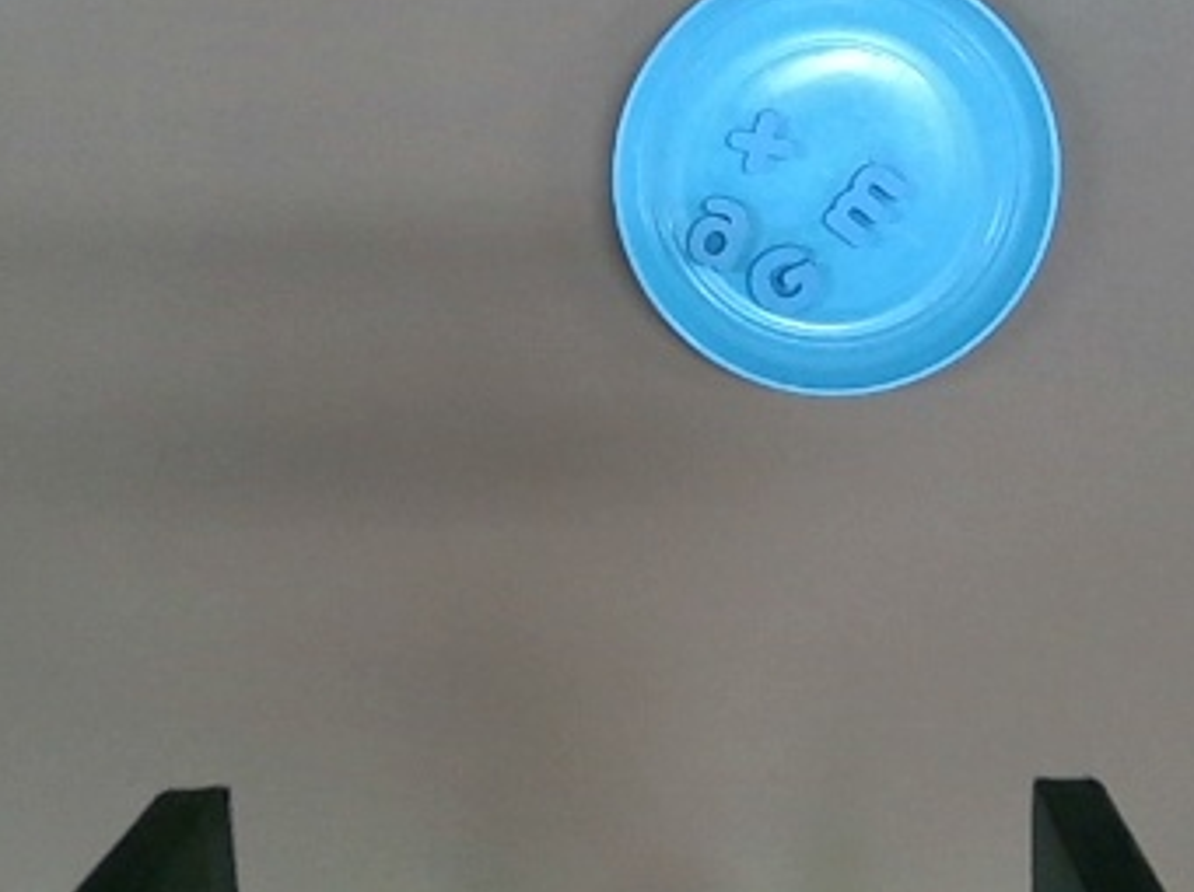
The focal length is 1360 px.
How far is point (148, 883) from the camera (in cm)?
12.7
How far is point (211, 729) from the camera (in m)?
0.697
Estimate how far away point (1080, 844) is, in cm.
13.0
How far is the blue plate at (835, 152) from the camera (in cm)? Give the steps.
True size ≈ 19.7 cm
Opposite edges: (614, 173), (1059, 173)
Size in pixels = 1059 - 614 = 445 px
Distance = focal length * true size / size in pixels = 1360 * 19.7 / 445 = 60.2 cm
